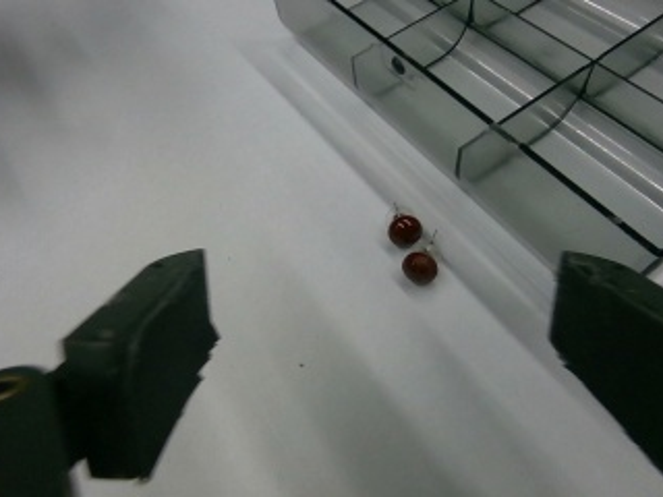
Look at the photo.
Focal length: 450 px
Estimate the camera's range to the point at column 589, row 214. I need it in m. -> ~0.105 metres.
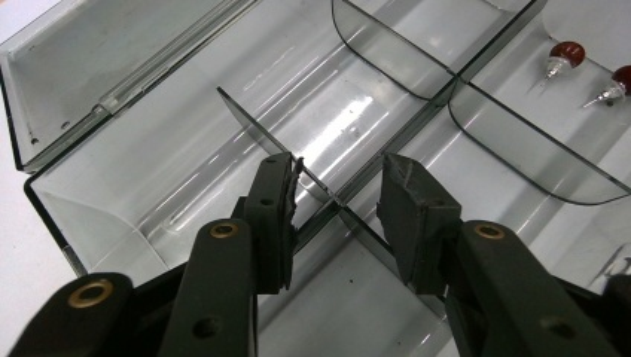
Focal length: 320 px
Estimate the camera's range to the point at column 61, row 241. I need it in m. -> ~0.082 metres.
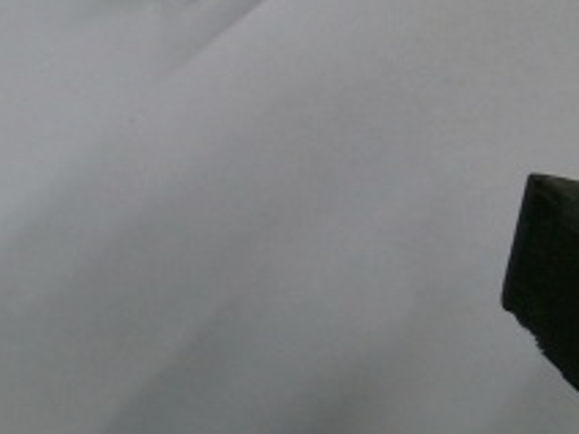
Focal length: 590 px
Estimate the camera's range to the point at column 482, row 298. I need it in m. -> ~0.144 metres.
